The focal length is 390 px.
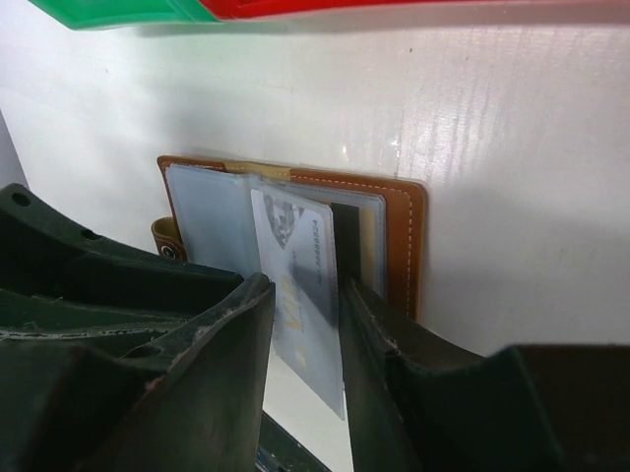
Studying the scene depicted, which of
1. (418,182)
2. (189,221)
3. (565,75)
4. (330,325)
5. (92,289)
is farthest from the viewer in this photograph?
(189,221)

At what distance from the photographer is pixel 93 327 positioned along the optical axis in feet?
0.50

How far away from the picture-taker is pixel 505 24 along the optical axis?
93 millimetres

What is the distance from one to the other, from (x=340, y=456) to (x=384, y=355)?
181 millimetres

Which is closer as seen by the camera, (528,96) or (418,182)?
(528,96)

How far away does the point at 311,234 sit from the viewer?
14.1 centimetres

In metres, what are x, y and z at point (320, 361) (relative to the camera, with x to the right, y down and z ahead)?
(0.003, 0.056, 0.169)

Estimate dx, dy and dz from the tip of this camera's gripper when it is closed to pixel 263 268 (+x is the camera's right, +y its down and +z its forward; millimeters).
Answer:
(-20, -2, 31)

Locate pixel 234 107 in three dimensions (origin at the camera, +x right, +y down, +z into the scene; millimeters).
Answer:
(-35, -56, 173)

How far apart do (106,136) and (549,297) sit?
295 millimetres

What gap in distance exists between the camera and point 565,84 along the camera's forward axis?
8.9cm

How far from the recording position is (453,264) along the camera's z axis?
12.6cm

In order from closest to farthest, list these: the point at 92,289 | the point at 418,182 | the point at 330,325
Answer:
the point at 418,182 < the point at 330,325 < the point at 92,289

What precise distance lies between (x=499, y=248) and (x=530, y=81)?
0.152ft

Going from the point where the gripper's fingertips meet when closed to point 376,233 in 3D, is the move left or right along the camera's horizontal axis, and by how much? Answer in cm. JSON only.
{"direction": "right", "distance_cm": 2.5}

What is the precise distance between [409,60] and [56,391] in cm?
11.4

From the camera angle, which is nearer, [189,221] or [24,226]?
[24,226]

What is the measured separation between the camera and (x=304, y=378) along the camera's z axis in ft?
0.61

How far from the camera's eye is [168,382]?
0.05 m

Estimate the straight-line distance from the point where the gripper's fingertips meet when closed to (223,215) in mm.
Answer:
60

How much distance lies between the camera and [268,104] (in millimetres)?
158

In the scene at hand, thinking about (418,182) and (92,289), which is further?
(92,289)

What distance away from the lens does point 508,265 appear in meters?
0.11

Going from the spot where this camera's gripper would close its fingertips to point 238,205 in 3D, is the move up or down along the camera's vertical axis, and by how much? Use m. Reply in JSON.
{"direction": "up", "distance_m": 0.031}

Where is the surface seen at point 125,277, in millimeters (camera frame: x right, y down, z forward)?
(-88, 21, 181)

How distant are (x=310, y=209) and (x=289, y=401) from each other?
148mm

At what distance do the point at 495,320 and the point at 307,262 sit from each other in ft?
0.22
